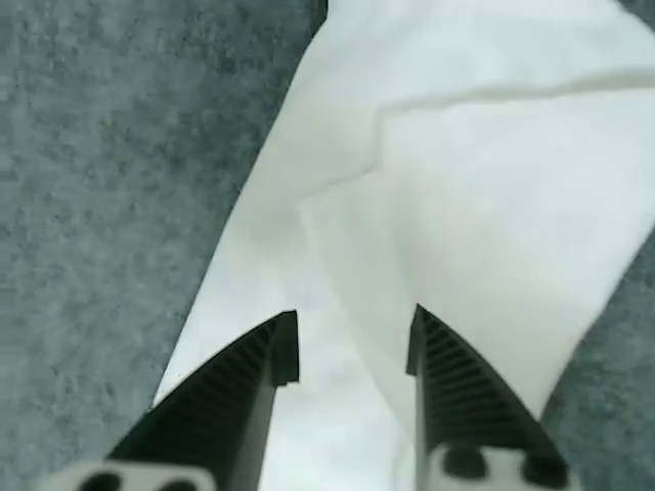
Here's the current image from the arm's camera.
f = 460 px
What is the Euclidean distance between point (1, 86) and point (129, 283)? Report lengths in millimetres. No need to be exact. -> 104 millimetres.
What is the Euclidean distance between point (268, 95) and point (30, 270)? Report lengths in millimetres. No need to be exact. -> 141 millimetres.
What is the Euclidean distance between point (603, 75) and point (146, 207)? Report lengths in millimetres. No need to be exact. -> 175 millimetres.
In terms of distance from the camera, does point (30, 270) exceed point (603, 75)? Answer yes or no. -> Yes.
